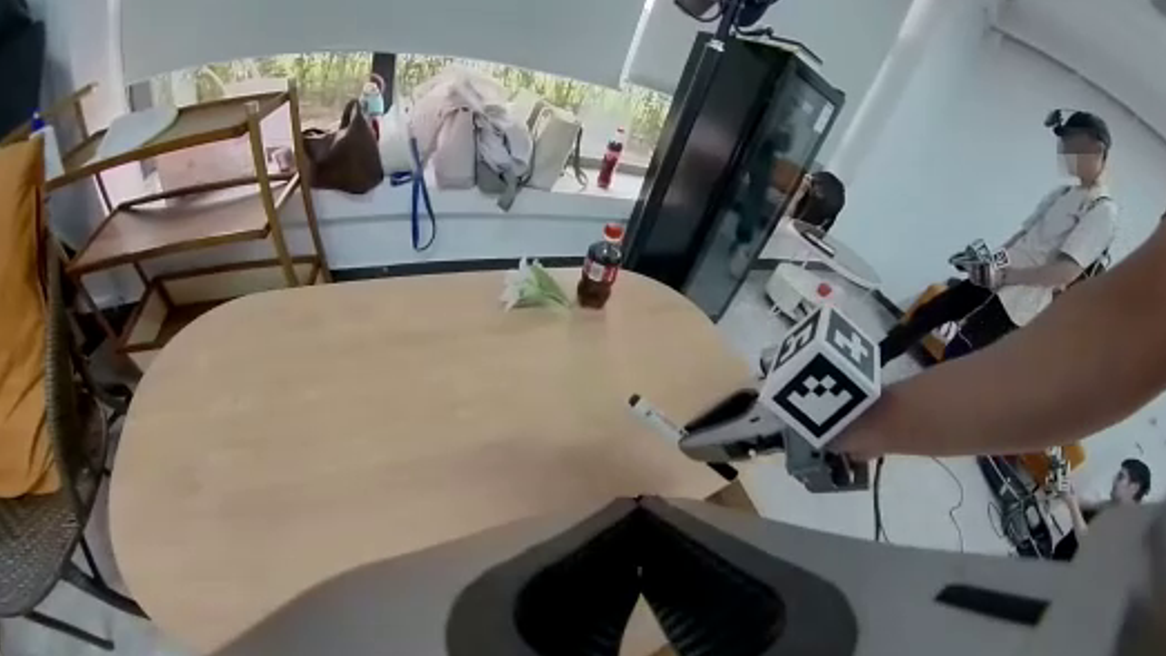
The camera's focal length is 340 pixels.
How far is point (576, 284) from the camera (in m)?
0.651
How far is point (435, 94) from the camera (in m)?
0.820
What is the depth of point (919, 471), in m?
1.236
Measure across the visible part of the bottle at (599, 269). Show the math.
Actual size ≈ 15.5 cm
Edges: (588, 306), (615, 223)
Size in pixels = sqrt((615 - 588)^2 + (306 - 223)^2) = 87 px
